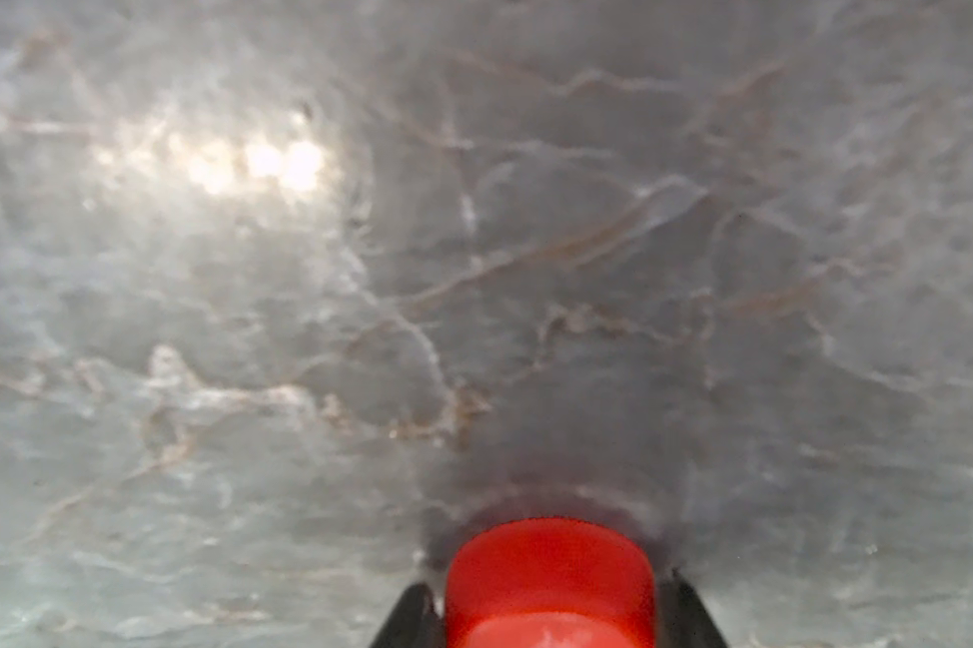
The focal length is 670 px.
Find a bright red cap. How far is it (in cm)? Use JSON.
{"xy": [552, 584], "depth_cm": 8.3}
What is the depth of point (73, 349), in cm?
7.5
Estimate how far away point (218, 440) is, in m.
0.082
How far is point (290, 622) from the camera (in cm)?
10.3
